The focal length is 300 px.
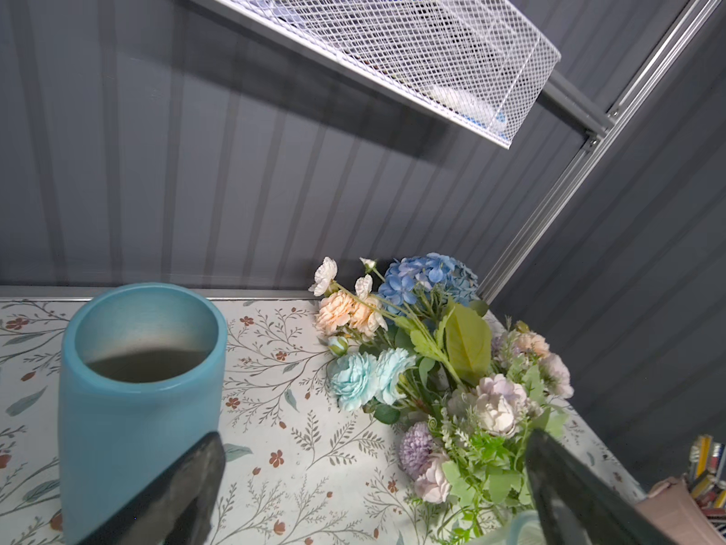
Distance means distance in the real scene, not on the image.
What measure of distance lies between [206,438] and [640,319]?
77.0cm

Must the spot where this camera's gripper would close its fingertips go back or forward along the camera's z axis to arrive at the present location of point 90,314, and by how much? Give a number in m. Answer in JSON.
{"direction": "forward", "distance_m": 0.066}

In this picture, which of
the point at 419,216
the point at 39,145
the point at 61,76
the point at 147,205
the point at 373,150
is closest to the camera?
the point at 61,76

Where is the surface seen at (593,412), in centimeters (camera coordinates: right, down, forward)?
(50.1, 28.4, 64.4)

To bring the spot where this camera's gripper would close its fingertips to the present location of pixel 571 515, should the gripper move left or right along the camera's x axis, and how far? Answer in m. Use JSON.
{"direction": "right", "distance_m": 0.048}

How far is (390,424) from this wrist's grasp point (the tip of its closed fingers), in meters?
0.370

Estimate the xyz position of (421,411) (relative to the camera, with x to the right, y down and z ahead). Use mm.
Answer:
(81, 177, 414)

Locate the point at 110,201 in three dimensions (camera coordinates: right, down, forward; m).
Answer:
(-0.306, -0.081, 0.383)

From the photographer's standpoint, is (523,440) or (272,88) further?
(272,88)

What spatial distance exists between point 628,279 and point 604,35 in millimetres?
421

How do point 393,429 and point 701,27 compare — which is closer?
point 393,429

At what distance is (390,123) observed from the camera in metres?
0.458

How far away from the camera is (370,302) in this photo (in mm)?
502

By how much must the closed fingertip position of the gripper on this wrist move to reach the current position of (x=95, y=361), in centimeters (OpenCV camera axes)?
(-15.2, -0.4, 8.2)

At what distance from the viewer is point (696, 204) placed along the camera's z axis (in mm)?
518

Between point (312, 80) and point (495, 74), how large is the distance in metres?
0.220

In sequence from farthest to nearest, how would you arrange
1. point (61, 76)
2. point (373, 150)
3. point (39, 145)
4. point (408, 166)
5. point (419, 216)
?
point (419, 216) → point (408, 166) → point (373, 150) → point (39, 145) → point (61, 76)

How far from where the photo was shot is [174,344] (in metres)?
0.205

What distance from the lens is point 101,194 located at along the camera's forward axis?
1.231 ft

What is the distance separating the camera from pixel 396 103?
0.442 meters

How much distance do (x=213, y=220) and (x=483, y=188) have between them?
1.644 ft

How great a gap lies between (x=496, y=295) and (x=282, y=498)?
28.69 inches

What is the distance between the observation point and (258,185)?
44.1 cm

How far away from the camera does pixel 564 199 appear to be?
699 mm

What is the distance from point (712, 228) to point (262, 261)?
0.772 m

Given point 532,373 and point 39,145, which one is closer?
point 39,145

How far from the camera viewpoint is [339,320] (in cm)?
49.1
